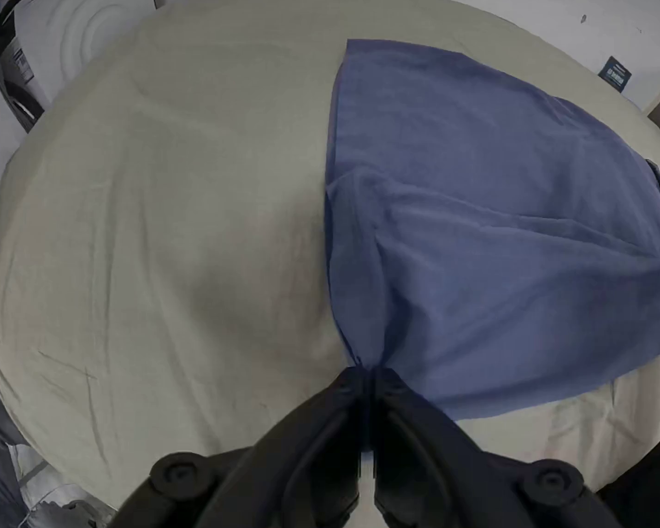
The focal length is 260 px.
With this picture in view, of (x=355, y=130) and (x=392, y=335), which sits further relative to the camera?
(x=355, y=130)

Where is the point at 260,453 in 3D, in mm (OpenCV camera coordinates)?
(-20, 50, 57)

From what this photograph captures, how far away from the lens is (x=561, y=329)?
0.141 meters

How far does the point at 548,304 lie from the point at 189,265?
0.252 m

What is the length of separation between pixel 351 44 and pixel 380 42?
4.0cm

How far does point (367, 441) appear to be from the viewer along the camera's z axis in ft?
0.292

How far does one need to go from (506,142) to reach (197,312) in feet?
0.935

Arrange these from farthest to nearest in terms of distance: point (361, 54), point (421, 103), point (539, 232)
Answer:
1. point (361, 54)
2. point (421, 103)
3. point (539, 232)

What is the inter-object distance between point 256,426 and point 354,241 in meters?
0.119

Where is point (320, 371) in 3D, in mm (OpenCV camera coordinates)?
(-6, 57, 132)

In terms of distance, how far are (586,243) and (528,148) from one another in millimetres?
110

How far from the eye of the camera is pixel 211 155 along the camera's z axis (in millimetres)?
178

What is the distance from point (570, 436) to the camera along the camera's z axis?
10.5 centimetres

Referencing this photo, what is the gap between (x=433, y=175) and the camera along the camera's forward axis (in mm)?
172

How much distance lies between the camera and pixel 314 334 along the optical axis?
5.44 inches

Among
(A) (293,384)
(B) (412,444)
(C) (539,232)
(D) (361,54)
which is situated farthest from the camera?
(D) (361,54)

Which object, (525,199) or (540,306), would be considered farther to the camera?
(525,199)

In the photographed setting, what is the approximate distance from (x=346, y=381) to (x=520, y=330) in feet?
0.434

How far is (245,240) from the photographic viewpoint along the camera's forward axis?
15.6cm

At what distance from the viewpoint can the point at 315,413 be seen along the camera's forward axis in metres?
0.077

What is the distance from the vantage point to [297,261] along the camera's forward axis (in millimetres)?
151

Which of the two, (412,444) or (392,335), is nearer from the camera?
(412,444)

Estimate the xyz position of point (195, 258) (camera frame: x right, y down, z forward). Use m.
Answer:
(-0.085, -0.003, 0.152)
